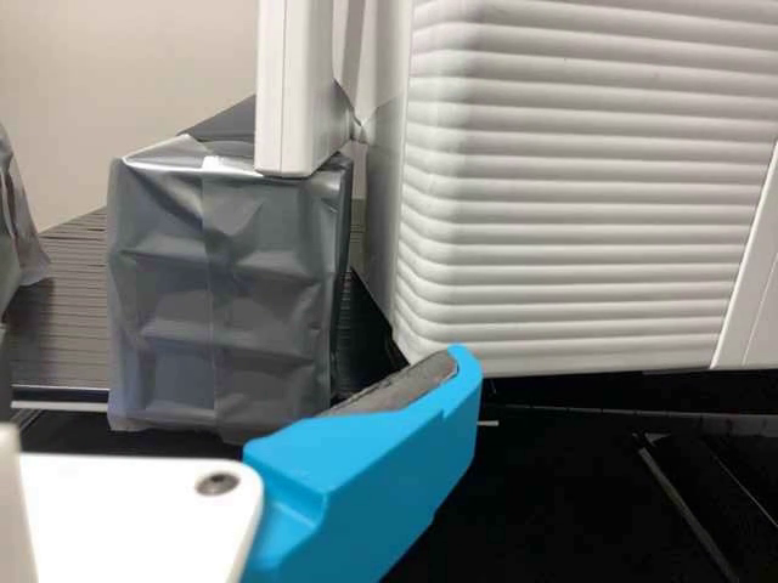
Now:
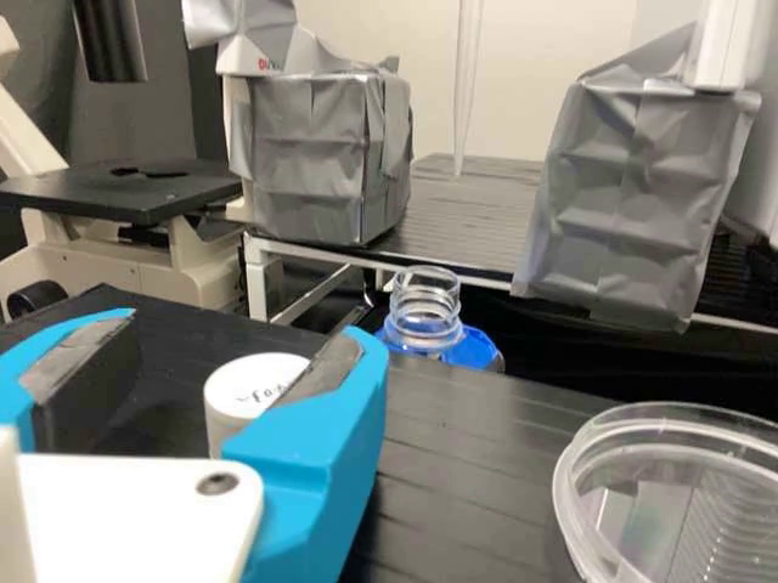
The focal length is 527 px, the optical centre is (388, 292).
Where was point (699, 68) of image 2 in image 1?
[257, 152]
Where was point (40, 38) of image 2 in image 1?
out of view
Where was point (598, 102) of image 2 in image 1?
[149, 185]
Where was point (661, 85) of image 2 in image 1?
[225, 165]
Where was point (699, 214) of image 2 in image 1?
[306, 318]
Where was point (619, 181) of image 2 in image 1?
[204, 283]
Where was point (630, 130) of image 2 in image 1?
[197, 222]
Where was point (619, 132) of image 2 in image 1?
[186, 224]
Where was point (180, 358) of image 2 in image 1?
out of view
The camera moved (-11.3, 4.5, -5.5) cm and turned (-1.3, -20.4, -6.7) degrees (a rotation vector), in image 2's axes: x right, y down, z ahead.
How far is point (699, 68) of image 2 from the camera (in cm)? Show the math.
Same point in image 1: (257, 152)
Lens distortion: small
With the camera's turn undone = (257, 152) rotated by (1.3, 20.4, 6.7) degrees = (465, 138)
Parallax in x = 465 − 699 = -234 px
Pixels from centre = 465 − 388 = 77 px
Depth = (focal length × move right − pixels from centre × move ahead) / parallax = (527 × (-11.3) − 77 × (-5.5)) / (-234) = (-5955.1 − (-423.5)) / (-234) = -5531.6 / (-234) = 23.6 cm
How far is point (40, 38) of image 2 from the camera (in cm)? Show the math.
Same point in image 1: out of view, so can't triangulate
Estimated depth ≈ 109.8 cm
